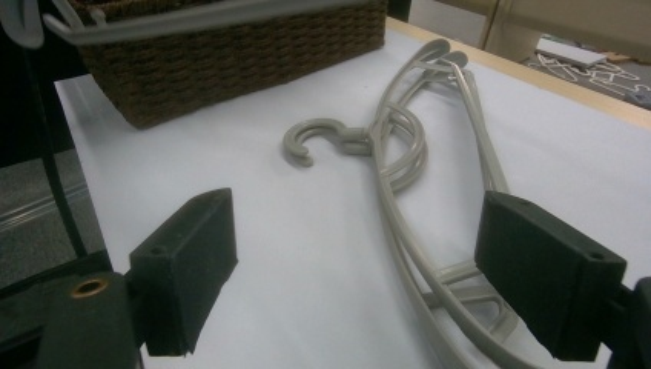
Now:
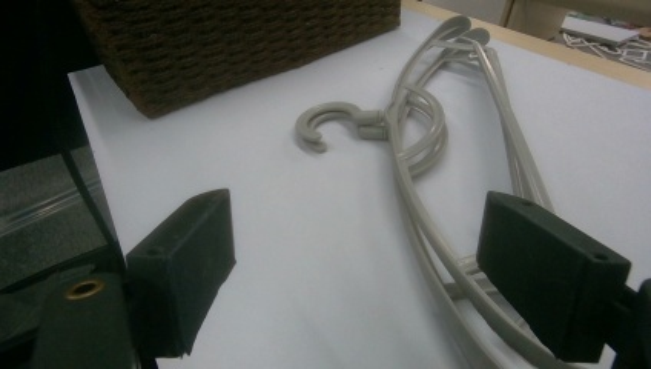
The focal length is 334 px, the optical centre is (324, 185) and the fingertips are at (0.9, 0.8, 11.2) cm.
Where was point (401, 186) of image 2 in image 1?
[383, 201]
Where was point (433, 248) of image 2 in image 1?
[413, 259]
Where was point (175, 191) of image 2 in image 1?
[163, 197]
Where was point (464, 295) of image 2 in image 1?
[440, 305]
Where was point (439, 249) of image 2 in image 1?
[418, 261]
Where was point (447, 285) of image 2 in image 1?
[425, 294]
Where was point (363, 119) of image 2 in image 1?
[348, 135]
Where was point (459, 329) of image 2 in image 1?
[436, 336]
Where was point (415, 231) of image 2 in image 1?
[396, 243]
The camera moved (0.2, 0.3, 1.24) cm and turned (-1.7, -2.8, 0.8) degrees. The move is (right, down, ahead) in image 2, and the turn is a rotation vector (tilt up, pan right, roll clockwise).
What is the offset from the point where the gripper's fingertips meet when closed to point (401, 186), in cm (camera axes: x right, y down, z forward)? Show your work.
In image 1: (383, 201)
Lens distortion: small
Without the rotation = (383, 201) rotated by (1.7, 2.8, -0.8) degrees = (400, 190)
Parallax in y = 190 - 186 = 4 px, too small to triangulate
Depth ≈ 25.0 cm
Right of the camera = (x - centre x) · depth / focal length = (401 - 324) · 25.0 / 334 = 5.8 cm
Down from the camera = (y - centre y) · depth / focal length = (186 - 185) · 25.0 / 334 = 0.1 cm
Offset = (right, down, depth) - fingertips = (5.8, 0.1, 25.0) - (0.9, 0.8, 11.2) = (4.9, -0.7, 13.8) cm
Is that point where the fingertips would close? no
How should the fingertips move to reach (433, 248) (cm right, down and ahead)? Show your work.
In image 1: (413, 259)
Lens distortion: small
Without the rotation = (413, 259) rotated by (1.7, 2.8, -0.8) degrees = (431, 248)
Parallax in x = 431 - 433 = -2 px, too small to triangulate
Depth ≈ 20.9 cm
Right of the camera = (x - centre x) · depth / focal length = (433 - 324) · 20.9 / 334 = 6.8 cm
Down from the camera = (y - centre y) · depth / focal length = (248 - 185) · 20.9 / 334 = 3.9 cm
Offset = (right, down, depth) - fingertips = (6.8, 3.9, 20.9) - (0.9, 0.8, 11.2) = (5.9, 3.1, 9.7) cm
Is that point where the fingertips would close? no
